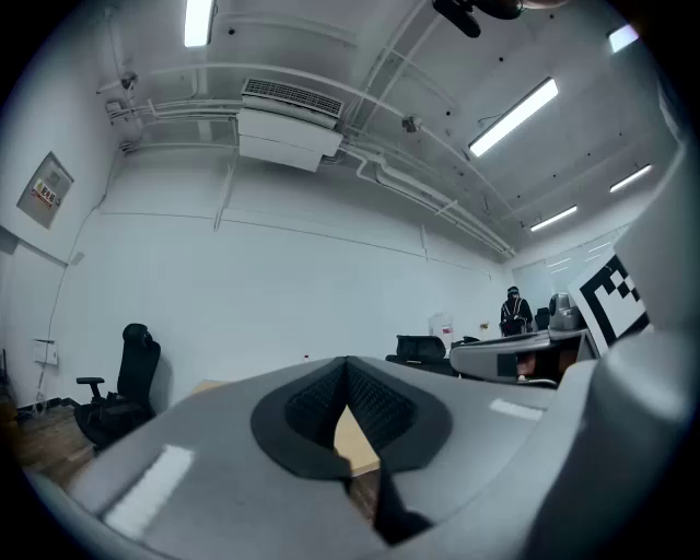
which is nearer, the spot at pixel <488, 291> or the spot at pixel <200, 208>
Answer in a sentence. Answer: The nearer one is the spot at pixel <200, 208>.
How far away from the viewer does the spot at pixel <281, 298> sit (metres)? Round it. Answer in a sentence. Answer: The camera is 1.4m from the spot at pixel <281, 298>.
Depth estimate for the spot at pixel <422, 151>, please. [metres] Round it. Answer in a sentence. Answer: It's 2.4m away.
